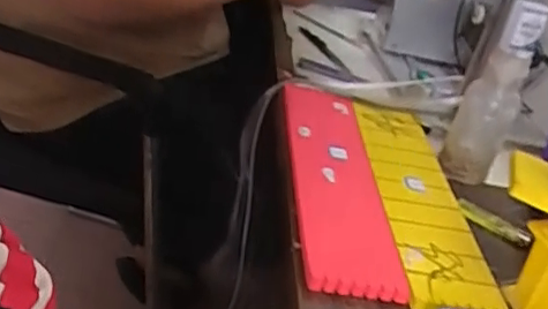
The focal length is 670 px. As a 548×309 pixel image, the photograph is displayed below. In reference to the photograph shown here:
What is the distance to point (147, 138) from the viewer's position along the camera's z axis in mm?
868

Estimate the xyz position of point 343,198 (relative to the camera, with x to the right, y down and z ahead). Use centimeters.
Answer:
(6.9, 4.4, 66.6)

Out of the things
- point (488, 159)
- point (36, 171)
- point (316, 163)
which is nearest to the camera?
point (316, 163)

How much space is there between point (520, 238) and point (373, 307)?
20.4cm

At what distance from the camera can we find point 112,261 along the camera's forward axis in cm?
125.4

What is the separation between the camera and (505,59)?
66.8 centimetres

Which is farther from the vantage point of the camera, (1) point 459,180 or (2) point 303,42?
(2) point 303,42

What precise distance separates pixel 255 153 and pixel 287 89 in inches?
3.68

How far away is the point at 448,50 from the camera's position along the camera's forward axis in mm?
1018

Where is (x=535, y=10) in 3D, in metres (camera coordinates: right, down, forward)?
(0.257, -0.141, 0.654)

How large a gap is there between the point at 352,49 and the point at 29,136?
19.69 inches

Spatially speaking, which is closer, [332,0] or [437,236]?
[437,236]

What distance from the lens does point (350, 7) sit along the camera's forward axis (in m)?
1.08

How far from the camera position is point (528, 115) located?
86.7cm

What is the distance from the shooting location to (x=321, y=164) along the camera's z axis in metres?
0.67

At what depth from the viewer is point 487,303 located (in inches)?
20.80

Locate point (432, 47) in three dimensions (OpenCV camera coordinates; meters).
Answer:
(0.238, -0.160, 1.006)

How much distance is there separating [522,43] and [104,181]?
60.3 cm

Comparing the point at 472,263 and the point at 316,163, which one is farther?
the point at 316,163

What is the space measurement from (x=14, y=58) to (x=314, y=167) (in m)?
0.44

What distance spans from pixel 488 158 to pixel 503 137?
0.03 meters

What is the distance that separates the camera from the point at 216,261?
3.602 feet

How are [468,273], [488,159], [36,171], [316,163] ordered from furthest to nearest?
[36,171] → [488,159] → [316,163] → [468,273]
